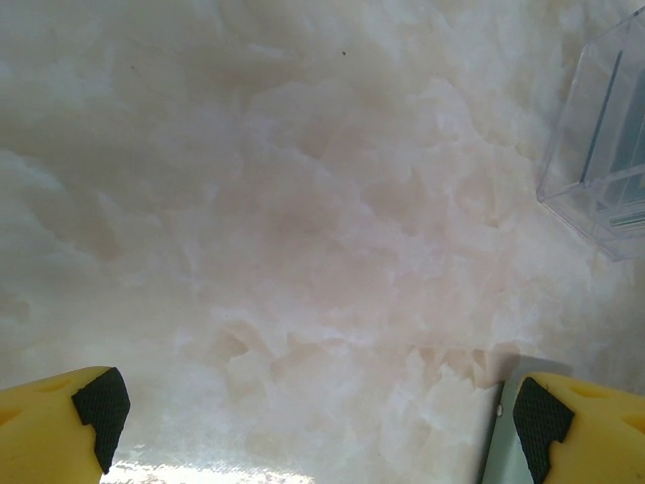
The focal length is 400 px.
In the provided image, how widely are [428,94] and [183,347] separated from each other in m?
0.15

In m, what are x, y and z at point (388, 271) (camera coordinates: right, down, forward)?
(0.032, 0.012, 0.176)

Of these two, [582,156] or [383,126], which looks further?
[582,156]

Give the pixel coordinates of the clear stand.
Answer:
(605, 151)

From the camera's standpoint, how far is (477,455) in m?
0.21

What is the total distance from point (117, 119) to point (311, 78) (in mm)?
73

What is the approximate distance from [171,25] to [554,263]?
9.09 inches

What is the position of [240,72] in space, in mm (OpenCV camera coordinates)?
(-27, -62, 141)

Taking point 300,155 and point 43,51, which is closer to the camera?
point 43,51

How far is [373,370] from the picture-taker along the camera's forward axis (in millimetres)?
175

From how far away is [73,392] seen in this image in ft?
0.25

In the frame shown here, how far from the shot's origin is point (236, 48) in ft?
0.46

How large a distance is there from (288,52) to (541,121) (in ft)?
0.51

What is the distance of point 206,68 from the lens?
13.5cm

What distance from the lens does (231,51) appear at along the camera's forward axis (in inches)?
5.47

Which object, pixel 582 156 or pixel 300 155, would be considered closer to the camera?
pixel 300 155

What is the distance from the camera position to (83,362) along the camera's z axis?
0.401 feet

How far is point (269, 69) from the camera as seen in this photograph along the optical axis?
0.478 ft
